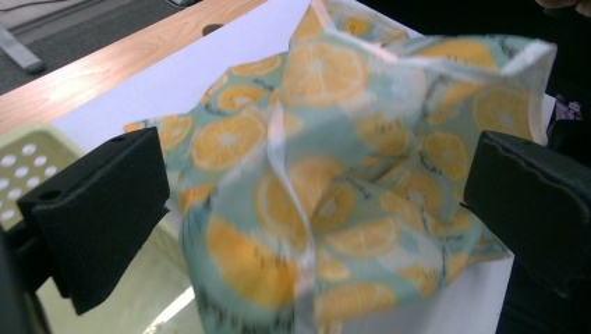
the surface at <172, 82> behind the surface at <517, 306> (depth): 89 mm
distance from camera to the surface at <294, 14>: 539 mm
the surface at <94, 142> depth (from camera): 335 mm
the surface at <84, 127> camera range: 345 mm
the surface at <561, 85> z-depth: 917 mm
